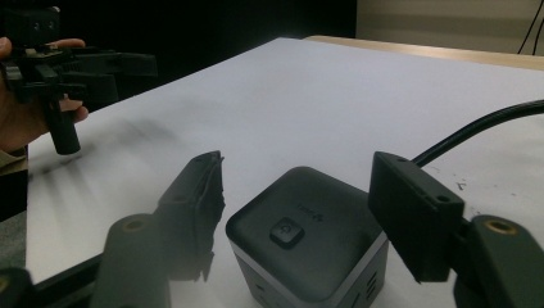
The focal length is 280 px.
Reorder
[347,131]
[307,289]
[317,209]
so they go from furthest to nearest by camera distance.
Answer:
[347,131]
[317,209]
[307,289]

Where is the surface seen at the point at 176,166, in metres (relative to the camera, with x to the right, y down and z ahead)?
(-0.097, 0.013, 0.284)

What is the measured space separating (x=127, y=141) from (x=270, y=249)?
0.298 m

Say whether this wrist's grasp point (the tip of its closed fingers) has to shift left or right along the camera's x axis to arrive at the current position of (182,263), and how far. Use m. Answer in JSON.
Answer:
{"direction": "left", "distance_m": 0.032}

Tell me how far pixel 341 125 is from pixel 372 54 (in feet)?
0.654

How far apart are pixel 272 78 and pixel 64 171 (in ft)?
0.959

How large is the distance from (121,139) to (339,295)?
34.1 centimetres

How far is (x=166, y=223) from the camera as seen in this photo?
7.0cm

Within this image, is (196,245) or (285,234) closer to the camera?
(196,245)

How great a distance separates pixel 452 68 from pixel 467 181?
204 millimetres

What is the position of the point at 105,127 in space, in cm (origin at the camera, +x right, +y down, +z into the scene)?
(-23.5, -3.7, 39.4)

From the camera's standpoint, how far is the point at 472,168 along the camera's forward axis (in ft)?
0.677

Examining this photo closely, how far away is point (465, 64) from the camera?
0.340 meters

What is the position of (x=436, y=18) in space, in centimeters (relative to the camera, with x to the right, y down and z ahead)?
(73.3, -59.9, 122.7)

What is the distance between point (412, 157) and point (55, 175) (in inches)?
14.61

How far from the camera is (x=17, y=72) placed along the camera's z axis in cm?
22.0

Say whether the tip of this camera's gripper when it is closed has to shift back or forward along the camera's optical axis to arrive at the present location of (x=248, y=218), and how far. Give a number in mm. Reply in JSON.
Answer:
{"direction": "forward", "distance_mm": 19}

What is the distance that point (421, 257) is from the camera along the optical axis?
0.071m

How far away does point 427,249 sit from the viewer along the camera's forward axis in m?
0.069

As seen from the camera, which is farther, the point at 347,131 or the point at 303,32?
the point at 303,32

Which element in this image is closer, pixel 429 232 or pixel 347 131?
pixel 429 232

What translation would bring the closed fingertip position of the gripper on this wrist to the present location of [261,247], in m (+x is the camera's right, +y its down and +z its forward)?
(-0.013, 0.033, 0.005)

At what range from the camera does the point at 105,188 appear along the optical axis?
27.6cm

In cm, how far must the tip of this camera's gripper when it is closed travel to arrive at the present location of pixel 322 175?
3.9

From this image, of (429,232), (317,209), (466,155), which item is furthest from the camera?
(466,155)

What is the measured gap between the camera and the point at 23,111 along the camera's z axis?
289mm

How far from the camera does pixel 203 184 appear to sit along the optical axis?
8.1 cm
